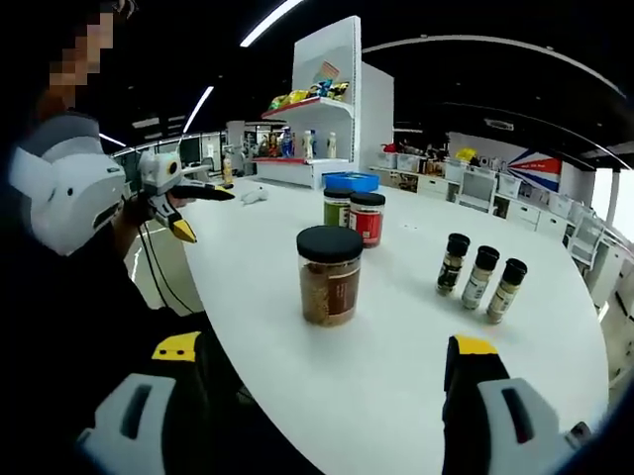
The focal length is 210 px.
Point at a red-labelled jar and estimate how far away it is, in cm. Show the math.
Pixel: (367, 205)
Opposite edges: (348, 218), (381, 220)
Apparent size = √((381 - 348)² + (220 - 218)²) = 33 px
Real size ≈ 7.7 cm
Distance = focal length · real size / apparent size = 210 · 7.7 / 33 = 49.0 cm
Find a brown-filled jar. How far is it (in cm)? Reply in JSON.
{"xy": [329, 249], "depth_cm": 23.5}
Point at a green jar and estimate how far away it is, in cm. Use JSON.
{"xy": [335, 197], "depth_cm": 51.5}
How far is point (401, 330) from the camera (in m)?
0.268
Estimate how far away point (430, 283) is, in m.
0.366
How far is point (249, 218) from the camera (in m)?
0.709
